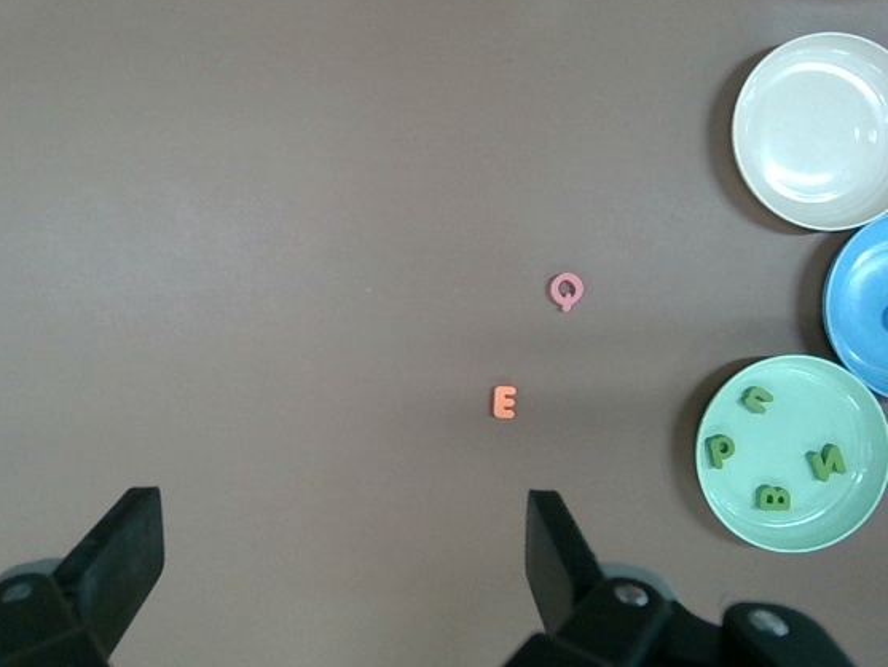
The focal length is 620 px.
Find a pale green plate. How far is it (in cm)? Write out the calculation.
Position in the image: (793, 445)
Endpoints: (791, 355), (791, 552)
Apparent size = 552 - 355 = 197 px
True size: about 20.0 cm
Depth = focal length * true size / apparent size = 620 * 20.0 / 197 = 62.9 cm
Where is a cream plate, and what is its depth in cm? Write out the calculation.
Position in the image: (817, 130)
Endpoints: (809, 35), (809, 228)
Apparent size = 228 - 35 = 193 px
True size: about 19.6 cm
Depth = focal length * true size / apparent size = 620 * 19.6 / 193 = 63.0 cm
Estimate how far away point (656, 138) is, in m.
0.64
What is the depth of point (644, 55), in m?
0.64
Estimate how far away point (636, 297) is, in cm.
63.8
